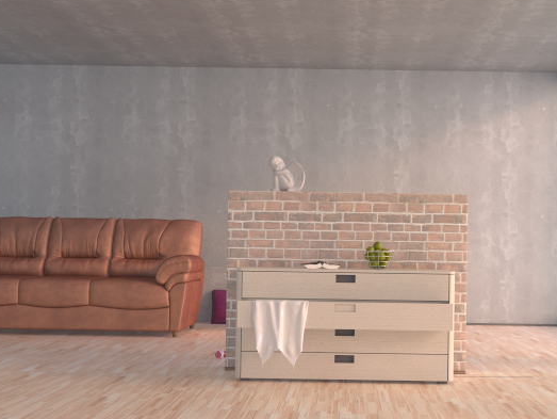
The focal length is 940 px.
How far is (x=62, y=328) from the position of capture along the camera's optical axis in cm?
758

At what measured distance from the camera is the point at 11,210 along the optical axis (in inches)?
371

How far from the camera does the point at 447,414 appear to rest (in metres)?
4.11

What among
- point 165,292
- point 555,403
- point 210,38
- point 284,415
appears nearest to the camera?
point 284,415

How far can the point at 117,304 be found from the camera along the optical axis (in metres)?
7.53

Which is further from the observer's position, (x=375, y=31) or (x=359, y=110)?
(x=359, y=110)

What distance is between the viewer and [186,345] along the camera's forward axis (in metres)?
6.89

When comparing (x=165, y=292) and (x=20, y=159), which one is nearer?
(x=165, y=292)

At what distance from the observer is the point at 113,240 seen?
8319 mm

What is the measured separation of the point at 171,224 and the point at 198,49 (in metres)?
1.57

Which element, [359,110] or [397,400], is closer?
[397,400]

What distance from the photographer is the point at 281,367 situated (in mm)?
5081

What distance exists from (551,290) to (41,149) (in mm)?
5163

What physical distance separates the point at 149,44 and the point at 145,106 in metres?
1.11

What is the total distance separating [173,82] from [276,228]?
13.6ft

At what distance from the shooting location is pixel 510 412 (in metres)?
4.17

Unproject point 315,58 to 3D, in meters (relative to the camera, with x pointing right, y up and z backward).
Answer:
(0.35, 1.39, -8.74)

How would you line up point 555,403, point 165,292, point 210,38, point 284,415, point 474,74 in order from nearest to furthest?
point 284,415, point 555,403, point 165,292, point 210,38, point 474,74

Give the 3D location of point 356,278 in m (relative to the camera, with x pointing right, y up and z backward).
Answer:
(0.42, -0.37, -5.07)

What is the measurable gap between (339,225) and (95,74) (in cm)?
465

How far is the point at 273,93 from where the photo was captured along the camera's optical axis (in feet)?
30.5

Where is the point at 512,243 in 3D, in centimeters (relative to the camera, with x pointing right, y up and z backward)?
(228, -33, -906)

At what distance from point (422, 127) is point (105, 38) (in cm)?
309
